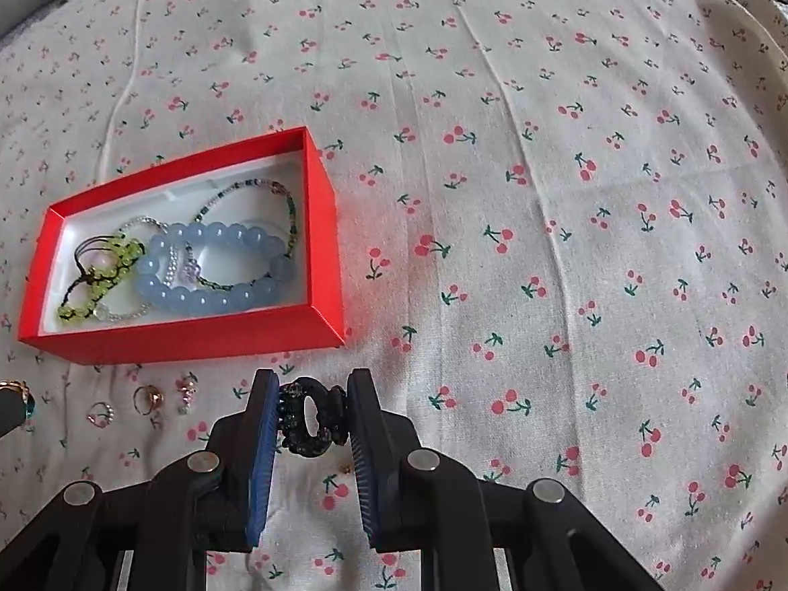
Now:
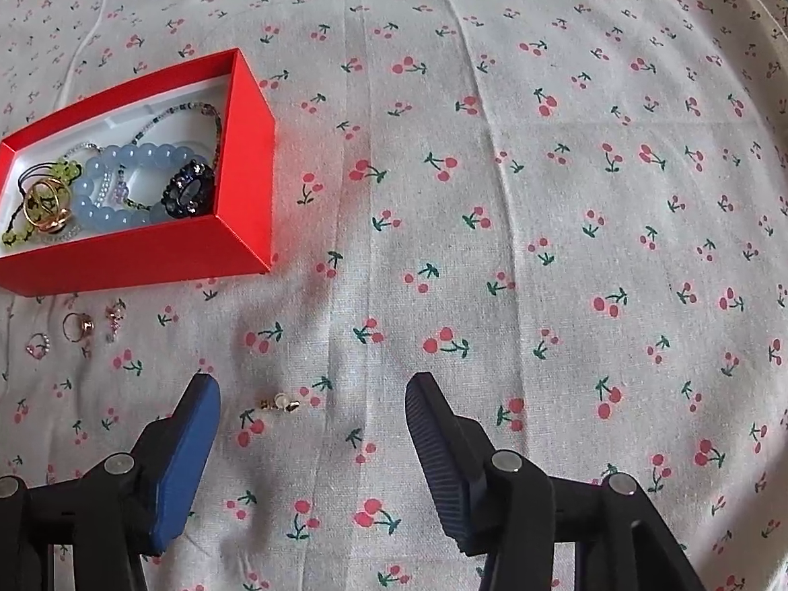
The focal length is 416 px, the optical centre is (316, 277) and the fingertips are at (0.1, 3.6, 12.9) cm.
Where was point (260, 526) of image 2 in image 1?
[349, 579]
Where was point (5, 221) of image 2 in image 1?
[59, 292]
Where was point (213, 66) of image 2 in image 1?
[279, 143]
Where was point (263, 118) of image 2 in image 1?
[326, 192]
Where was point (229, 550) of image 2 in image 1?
out of view
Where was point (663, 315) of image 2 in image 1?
[695, 359]
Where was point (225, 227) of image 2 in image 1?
[317, 313]
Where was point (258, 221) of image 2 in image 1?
[333, 298]
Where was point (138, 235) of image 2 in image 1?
[222, 320]
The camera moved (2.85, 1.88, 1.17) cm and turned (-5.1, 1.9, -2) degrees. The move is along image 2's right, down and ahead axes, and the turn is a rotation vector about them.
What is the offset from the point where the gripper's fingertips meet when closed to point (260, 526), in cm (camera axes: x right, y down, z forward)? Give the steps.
Same point in image 1: (349, 579)
Lens distortion: too large to triangulate
Depth by eye ≈ 15.5 cm
Right of the camera ≈ -2.4 cm
Down from the camera ≈ 10.7 cm
Offset = (right, down, depth) - fingertips = (-2.4, 10.7, 15.5) - (0.1, 3.6, 12.9) = (-2.5, 7.1, 2.6) cm
Between the fingers? no
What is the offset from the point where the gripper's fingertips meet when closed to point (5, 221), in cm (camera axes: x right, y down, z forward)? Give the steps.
Same point in image 1: (59, 292)
Lens distortion: too large to triangulate
Depth by eye ≈ 20.1 cm
Right of the camera ≈ -19.2 cm
Down from the camera ≈ -3.4 cm
Offset = (right, down, depth) - fingertips = (-19.2, -3.4, 20.1) - (0.1, 3.6, 12.9) = (-19.3, -7.0, 7.2) cm
Between the fingers? no
